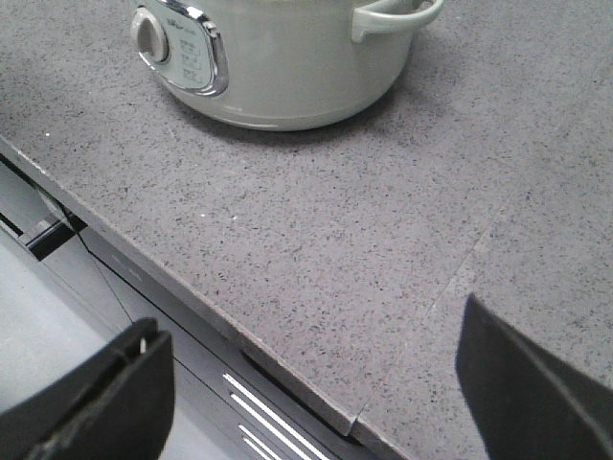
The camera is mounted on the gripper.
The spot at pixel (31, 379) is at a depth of 112.4 centimeters.
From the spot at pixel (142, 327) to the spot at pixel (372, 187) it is 30.0 centimeters.
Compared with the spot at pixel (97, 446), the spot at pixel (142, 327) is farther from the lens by 2.5 centimeters.
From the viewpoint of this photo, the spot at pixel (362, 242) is 35.4 centimeters away.
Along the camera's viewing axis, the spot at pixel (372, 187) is 38.7 centimeters out.
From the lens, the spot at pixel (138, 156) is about 39.4 centimeters away.
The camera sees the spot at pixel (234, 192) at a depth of 37.7 centimeters.
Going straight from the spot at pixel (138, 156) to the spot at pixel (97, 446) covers 34.2 centimeters.
